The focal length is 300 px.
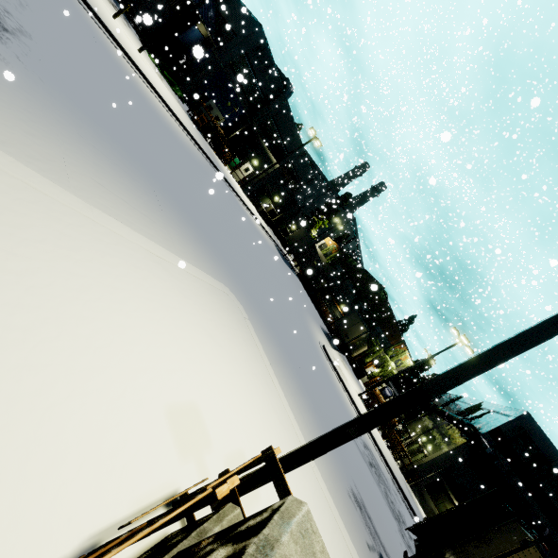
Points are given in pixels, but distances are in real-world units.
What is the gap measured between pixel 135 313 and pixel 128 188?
14.2ft

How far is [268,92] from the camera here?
35.2 meters

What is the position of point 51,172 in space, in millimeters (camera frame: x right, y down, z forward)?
(-3672, -1717, 4982)

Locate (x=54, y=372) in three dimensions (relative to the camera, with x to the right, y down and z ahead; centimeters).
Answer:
(-209, 87, 282)

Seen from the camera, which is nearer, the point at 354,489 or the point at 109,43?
the point at 354,489

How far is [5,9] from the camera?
6804 millimetres

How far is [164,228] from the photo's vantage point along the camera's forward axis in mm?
8046

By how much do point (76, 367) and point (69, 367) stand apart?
3.2 inches

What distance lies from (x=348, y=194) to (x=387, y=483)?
4357 centimetres

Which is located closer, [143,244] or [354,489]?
[143,244]

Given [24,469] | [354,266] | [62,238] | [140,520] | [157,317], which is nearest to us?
[24,469]

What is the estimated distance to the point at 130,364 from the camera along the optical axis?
374 centimetres

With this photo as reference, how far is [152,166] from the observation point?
10082 millimetres

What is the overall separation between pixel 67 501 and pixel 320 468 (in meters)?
7.77

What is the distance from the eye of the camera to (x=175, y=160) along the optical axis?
1357cm

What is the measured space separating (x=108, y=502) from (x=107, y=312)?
2.13 metres

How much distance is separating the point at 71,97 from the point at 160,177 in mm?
3119

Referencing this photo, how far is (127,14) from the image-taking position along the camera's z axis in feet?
91.4

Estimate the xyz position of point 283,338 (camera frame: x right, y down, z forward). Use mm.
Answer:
(225, 2685, 13492)

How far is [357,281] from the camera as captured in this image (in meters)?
48.3

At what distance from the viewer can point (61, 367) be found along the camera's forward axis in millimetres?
2908

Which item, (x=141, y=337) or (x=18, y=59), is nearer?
(x=141, y=337)

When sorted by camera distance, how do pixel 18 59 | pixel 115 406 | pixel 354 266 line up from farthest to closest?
pixel 354 266 → pixel 18 59 → pixel 115 406
